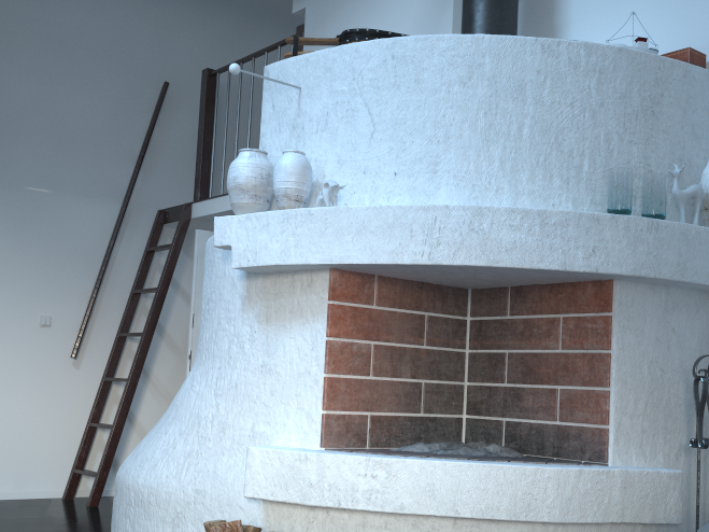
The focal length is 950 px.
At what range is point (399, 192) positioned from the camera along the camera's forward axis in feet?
12.3

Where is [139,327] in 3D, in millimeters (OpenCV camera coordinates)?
(-1678, 485, 7490)

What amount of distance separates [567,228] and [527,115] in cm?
50

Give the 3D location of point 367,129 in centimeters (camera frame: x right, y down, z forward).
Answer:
(5, -54, 386)

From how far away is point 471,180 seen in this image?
12.1 ft

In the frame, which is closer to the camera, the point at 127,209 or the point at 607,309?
the point at 607,309

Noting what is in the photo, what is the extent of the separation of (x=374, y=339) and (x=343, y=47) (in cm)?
120

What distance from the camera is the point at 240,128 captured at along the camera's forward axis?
8.19 m

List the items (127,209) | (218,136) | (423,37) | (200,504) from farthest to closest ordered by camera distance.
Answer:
(218,136) → (127,209) → (200,504) → (423,37)

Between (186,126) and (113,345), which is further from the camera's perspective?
(186,126)

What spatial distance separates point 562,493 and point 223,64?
5.68 m

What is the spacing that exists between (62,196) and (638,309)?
15.9ft

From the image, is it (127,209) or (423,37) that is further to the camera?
(127,209)

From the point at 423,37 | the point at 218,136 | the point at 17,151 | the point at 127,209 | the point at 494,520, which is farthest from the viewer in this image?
the point at 218,136

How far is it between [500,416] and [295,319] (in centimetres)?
97

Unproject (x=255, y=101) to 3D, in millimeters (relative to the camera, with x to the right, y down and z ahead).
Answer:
(-848, -1406, 8308)

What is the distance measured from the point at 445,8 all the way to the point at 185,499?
290 cm

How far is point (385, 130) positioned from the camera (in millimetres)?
3820

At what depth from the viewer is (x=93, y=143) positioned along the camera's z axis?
7.37 m

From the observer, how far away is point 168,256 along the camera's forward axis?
7114mm

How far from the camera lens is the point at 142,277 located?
7.43 metres

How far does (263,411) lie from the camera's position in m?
3.95

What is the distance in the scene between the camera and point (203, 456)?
415cm
